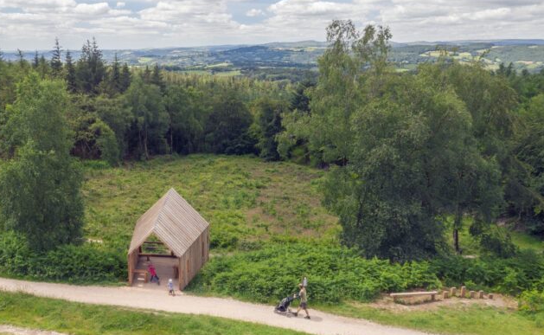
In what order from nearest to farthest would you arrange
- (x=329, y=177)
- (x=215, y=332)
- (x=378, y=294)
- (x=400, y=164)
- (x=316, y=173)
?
(x=215, y=332)
(x=378, y=294)
(x=400, y=164)
(x=329, y=177)
(x=316, y=173)

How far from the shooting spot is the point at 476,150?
25.6m

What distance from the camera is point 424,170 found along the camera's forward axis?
24226 millimetres

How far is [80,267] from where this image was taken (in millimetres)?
19971

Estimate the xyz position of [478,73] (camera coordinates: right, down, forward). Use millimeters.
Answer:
(12826, -5850, 27136)

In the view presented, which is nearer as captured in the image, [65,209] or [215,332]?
[215,332]

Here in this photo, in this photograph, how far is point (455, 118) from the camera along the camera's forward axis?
23.1 m

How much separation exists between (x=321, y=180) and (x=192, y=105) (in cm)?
4268

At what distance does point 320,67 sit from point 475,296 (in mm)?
15542

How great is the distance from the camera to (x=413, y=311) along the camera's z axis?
57.6ft

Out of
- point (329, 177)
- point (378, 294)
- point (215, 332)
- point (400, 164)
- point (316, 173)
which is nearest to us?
point (215, 332)

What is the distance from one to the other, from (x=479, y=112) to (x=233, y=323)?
20533mm

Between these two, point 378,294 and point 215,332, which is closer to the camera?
point 215,332

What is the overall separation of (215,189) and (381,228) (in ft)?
83.6

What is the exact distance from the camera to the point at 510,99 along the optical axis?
28.5 m

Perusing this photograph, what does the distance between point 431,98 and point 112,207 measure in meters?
26.2

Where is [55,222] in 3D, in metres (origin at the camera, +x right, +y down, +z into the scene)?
(-10.49, 2.64, 21.31)

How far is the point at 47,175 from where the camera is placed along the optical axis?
67.6 feet

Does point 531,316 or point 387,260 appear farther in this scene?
point 387,260

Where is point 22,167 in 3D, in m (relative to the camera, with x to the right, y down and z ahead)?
(-11.41, 0.00, 20.05)

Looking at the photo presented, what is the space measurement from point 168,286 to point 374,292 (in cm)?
890

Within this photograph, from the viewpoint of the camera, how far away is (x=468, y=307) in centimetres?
1804

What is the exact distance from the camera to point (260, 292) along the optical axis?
18465 millimetres
